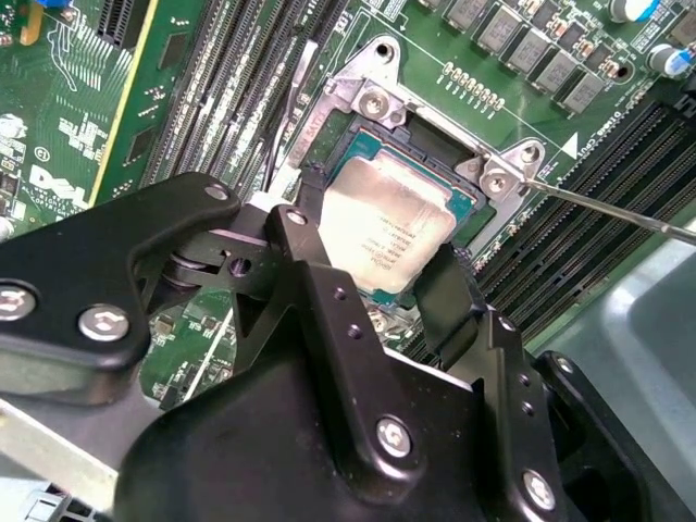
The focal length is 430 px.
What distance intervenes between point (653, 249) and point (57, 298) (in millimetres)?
178

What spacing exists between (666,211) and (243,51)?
0.478 ft

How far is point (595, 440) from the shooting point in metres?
0.093

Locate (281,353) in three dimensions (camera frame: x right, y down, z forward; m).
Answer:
(-0.011, 0.017, 0.076)

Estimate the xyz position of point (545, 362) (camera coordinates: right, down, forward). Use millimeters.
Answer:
(52, 27, 112)

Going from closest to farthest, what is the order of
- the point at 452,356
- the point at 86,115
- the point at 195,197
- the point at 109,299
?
the point at 109,299 → the point at 195,197 → the point at 452,356 → the point at 86,115

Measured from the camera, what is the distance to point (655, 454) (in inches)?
4.91

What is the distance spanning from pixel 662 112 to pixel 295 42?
110 mm

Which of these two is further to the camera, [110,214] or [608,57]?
[608,57]

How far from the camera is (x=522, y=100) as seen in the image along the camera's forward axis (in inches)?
5.05

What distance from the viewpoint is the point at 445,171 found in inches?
5.51

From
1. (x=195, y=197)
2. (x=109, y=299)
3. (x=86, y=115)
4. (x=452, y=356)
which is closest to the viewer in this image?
(x=109, y=299)

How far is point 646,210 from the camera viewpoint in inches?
5.69

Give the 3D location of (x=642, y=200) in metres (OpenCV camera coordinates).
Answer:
(0.098, -0.019, 0.142)

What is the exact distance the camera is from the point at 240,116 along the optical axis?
134 mm

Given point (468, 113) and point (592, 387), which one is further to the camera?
point (468, 113)

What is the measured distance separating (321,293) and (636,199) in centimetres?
12.0

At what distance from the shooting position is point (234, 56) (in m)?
0.124

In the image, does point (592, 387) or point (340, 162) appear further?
point (340, 162)

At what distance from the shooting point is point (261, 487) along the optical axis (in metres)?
0.054

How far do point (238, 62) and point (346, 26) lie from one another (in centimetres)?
3.3

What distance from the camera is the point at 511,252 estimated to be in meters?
0.156

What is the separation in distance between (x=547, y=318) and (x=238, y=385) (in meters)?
0.142
